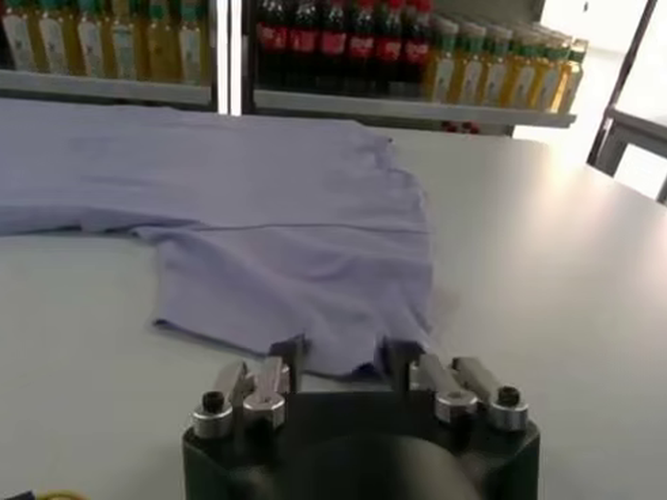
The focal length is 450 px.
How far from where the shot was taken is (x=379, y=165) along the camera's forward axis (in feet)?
1.633

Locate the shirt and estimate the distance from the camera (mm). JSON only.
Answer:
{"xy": [235, 204], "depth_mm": 368}

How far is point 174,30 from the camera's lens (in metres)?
1.029

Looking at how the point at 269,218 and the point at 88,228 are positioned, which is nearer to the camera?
the point at 88,228

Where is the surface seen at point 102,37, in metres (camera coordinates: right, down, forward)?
(-0.518, -0.476, 1.009)

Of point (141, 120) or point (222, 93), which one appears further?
point (222, 93)

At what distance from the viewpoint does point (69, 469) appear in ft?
0.545

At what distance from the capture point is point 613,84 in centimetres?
173.7

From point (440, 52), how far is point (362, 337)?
106.9 centimetres

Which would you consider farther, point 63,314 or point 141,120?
point 141,120

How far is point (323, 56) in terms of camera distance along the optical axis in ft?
3.600

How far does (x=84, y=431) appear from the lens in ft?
0.590

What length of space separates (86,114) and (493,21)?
1188 millimetres

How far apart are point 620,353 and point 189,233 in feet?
0.929

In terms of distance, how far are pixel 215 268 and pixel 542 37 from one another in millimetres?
1205

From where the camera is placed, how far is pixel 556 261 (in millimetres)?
354

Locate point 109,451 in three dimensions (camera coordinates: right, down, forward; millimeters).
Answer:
(-87, 79, 173)

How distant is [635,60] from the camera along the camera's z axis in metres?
1.083
